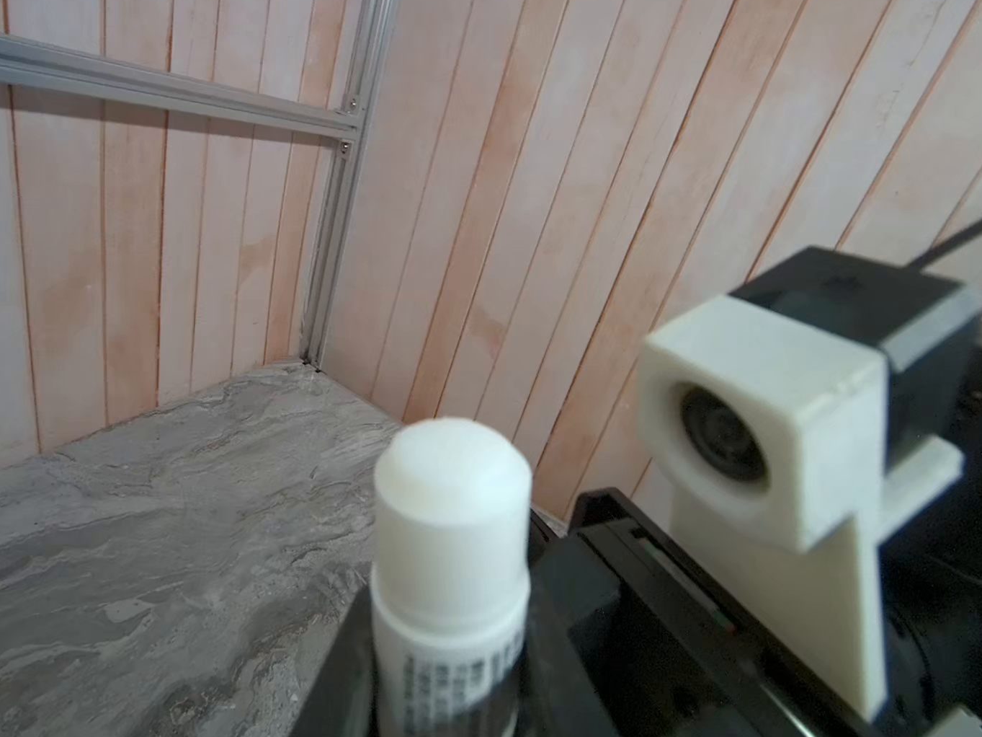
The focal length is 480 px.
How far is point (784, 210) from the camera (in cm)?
56.6
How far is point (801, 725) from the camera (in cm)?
9.7
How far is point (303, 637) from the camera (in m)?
0.443
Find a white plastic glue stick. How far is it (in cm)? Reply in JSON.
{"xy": [453, 479], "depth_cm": 7.0}
